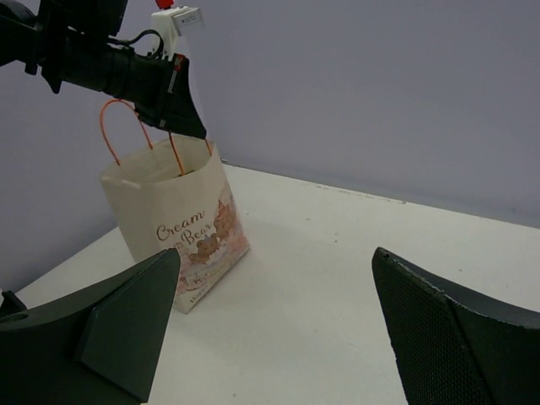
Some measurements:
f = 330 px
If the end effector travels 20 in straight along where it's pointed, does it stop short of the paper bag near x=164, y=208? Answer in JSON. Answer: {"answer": false}
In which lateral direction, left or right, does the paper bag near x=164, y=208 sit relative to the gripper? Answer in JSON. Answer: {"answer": "left"}
